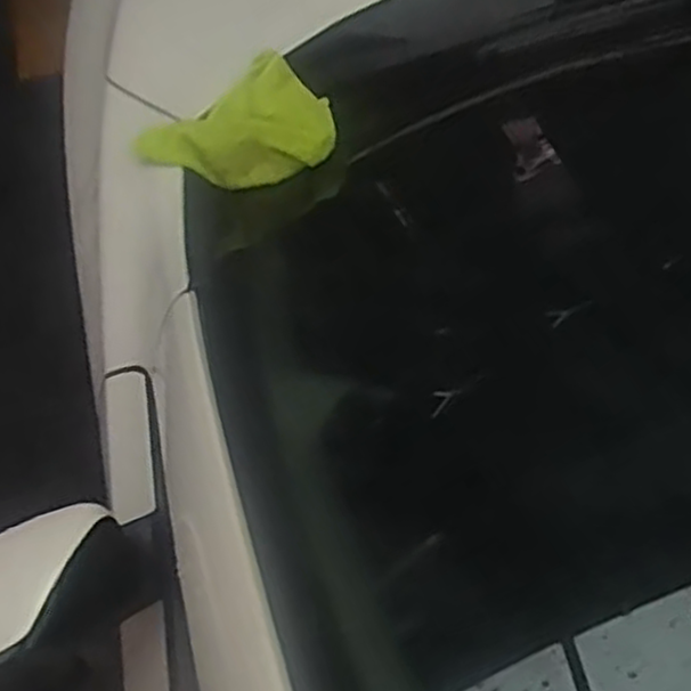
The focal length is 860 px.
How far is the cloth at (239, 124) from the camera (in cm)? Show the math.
Edges: (138, 160), (287, 61)
Actual span ≈ 18.6 cm
Span in pixels = sqrt((287 - 138)^2 + (160 - 61)^2) = 179 px
Distance = focal length * actual span / span in pixels = 860 * 18.6 / 179 = 89.4 cm
